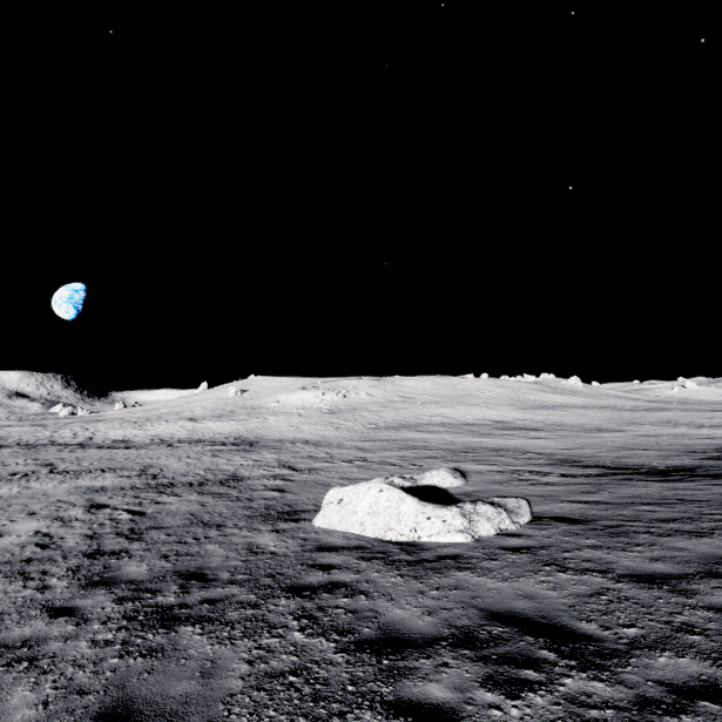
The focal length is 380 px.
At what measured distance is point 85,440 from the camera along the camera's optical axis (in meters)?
37.7

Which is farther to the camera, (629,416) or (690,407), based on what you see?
(690,407)

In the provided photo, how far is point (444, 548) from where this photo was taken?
24.9 feet

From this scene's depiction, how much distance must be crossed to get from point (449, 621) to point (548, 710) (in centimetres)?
167

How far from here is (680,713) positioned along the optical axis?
2991 mm

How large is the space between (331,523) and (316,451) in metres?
17.2

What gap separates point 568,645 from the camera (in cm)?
401

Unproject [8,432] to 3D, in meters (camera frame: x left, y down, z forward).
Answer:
(45.45, 9.43, 48.25)

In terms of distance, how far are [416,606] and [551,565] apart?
105 inches

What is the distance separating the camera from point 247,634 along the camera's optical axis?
4.72 meters

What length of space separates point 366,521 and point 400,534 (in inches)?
40.0

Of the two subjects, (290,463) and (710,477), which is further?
(290,463)

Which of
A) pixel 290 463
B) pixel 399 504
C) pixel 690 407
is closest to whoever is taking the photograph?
pixel 399 504

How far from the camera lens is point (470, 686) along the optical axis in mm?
3484

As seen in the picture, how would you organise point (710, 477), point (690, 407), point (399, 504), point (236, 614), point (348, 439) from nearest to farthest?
point (236, 614) → point (399, 504) → point (710, 477) → point (348, 439) → point (690, 407)

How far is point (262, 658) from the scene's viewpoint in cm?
418

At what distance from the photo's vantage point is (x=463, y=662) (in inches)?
151

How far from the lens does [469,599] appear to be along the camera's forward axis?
17.2ft

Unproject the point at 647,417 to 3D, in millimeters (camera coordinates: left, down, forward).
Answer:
(-33301, 6727, 43857)

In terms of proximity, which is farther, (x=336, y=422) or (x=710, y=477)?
(x=336, y=422)

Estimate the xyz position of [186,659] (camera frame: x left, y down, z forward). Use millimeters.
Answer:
(1987, 3403, 4258)

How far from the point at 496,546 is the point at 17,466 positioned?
1114 inches

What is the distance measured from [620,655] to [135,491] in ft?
55.9
